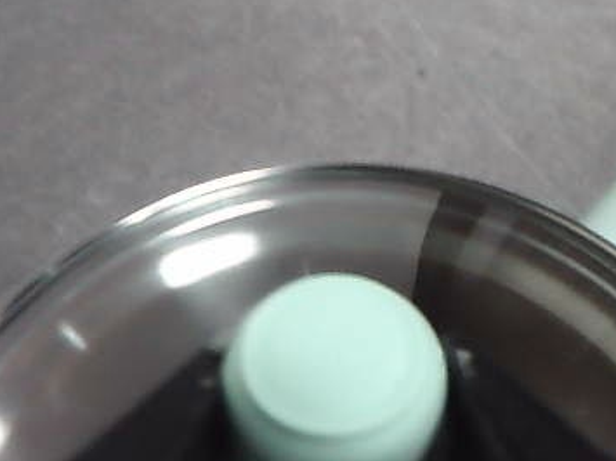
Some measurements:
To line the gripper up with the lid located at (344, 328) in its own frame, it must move 0.015 m up.
